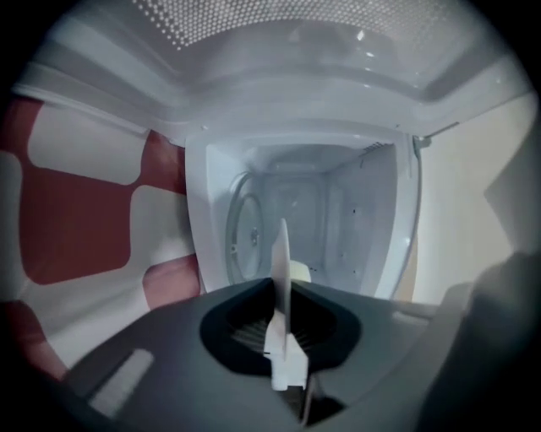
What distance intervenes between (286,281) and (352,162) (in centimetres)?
19.7

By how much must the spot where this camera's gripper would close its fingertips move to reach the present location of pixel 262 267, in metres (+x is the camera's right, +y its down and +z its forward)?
(-0.033, 0.079, 0.195)

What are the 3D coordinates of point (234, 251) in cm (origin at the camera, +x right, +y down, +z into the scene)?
(-5.2, 5.0, 16.6)

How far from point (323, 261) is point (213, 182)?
37.0 centimetres

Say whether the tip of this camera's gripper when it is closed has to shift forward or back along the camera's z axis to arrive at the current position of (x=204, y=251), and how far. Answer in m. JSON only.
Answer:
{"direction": "forward", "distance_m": 0.021}

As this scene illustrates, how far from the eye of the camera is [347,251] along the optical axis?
0.786ft

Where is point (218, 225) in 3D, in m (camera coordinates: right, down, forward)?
(-0.060, 0.012, 0.135)

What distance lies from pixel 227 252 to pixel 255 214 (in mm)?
129

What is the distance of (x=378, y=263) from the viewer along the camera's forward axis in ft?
0.376

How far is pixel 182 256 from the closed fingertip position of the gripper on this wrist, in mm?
116

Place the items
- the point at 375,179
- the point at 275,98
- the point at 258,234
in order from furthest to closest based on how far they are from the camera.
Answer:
the point at 258,234, the point at 375,179, the point at 275,98

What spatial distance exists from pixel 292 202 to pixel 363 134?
286 millimetres

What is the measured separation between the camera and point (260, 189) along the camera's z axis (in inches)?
12.55

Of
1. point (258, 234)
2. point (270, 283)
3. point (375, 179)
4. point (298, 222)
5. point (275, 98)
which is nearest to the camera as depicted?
point (275, 98)

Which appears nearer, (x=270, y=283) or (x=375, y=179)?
(x=270, y=283)

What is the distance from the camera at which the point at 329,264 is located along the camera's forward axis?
0.328 m

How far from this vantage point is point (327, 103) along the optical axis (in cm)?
6.2

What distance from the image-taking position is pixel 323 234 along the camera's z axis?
14.34 inches

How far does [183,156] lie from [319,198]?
13.02 inches

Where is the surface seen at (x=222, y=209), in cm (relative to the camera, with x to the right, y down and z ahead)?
(-5.8, -0.6, 14.3)

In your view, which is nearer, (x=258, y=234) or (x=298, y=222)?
(x=258, y=234)

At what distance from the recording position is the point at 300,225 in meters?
0.375

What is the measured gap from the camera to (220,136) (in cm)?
9.6

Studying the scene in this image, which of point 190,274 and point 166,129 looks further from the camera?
point 190,274

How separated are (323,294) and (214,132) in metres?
0.144

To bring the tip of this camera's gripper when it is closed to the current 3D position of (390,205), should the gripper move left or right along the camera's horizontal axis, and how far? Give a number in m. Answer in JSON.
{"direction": "right", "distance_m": 0.108}

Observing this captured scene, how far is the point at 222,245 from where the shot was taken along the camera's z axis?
14.2 cm
